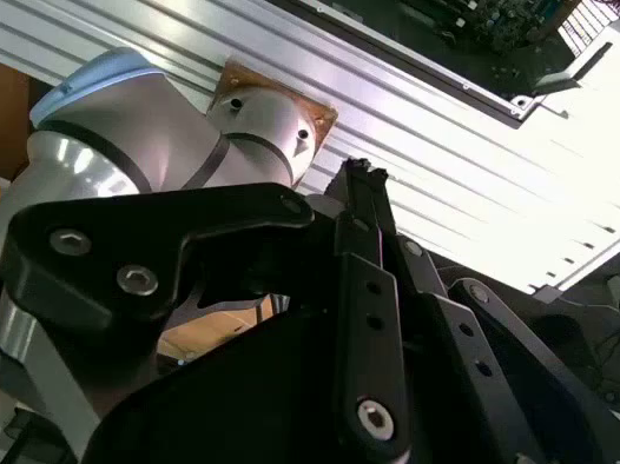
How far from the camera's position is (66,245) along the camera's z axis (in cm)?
7.6

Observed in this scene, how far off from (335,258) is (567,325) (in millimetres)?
1805

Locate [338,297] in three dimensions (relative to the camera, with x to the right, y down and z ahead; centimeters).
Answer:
(0.5, 1.2, 8.7)

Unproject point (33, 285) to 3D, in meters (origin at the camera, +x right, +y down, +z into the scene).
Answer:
(-0.042, 0.008, 0.071)

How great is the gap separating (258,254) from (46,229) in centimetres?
4.6

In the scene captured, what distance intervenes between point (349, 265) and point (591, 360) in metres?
2.01

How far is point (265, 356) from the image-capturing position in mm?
77

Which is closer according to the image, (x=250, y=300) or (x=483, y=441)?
(x=483, y=441)

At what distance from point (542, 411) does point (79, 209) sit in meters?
0.10

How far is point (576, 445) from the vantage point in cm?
8.5

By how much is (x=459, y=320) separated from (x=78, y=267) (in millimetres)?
70

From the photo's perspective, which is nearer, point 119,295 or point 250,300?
point 119,295

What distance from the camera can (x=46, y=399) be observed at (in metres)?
0.07

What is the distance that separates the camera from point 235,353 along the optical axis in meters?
0.07

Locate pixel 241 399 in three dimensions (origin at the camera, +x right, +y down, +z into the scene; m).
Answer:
(-0.010, 0.024, 0.068)

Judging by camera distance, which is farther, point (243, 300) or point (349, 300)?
point (243, 300)

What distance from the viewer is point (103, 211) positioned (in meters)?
0.09

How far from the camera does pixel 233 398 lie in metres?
0.07

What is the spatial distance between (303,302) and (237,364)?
0.126 ft

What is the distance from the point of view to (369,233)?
0.12 m

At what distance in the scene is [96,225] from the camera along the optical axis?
0.08 meters
